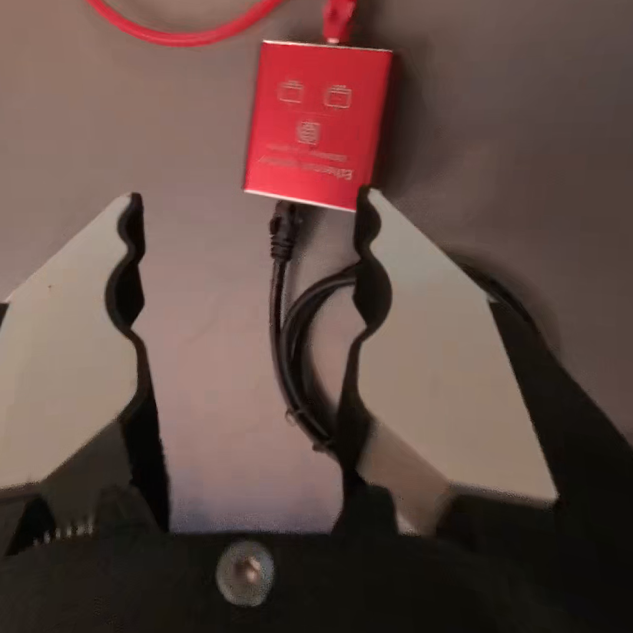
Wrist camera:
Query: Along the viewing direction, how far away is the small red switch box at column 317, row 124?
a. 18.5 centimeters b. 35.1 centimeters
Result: a
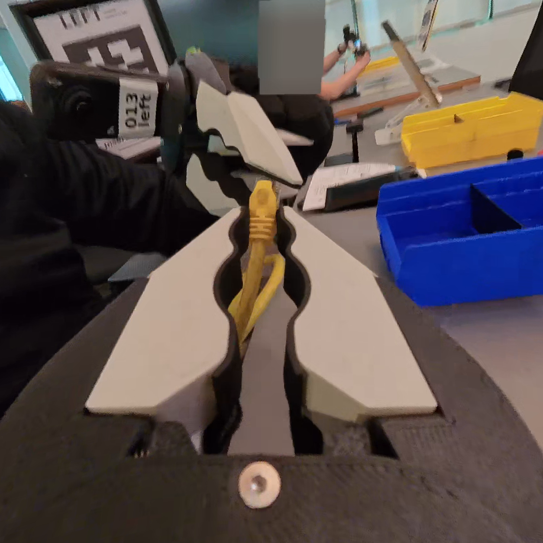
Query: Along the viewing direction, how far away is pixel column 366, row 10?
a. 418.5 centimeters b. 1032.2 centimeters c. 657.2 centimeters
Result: a
